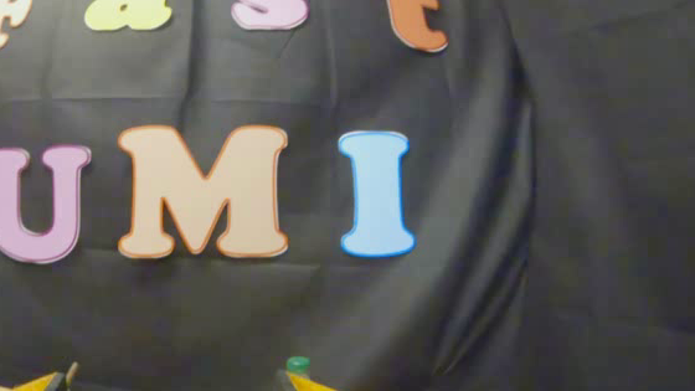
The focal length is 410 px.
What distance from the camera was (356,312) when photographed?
2.738 feet

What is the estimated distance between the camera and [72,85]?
30.28 inches

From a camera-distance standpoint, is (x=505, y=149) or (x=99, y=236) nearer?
(x=99, y=236)

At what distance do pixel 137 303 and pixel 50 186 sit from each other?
366mm

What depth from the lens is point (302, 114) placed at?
883 millimetres

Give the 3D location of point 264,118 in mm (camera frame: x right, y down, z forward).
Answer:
(-171, -192, 862)

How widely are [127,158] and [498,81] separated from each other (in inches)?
37.42

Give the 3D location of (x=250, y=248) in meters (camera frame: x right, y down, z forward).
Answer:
(-0.195, 0.124, 0.801)

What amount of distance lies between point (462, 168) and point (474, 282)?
0.954 feet

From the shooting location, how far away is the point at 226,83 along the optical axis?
2.804 feet

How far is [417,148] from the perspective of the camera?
936 mm

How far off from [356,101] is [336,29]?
0.751 ft

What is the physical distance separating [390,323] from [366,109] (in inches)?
20.97

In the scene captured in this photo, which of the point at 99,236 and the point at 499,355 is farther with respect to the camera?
the point at 499,355

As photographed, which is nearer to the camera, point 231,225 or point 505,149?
point 231,225

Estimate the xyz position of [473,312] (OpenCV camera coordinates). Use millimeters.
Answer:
(313, 287, 882)

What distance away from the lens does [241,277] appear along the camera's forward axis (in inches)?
31.18

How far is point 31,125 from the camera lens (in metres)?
0.728

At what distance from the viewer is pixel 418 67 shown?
0.985 meters

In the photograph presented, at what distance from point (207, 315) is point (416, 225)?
0.500 meters

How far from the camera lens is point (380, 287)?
33.62 inches
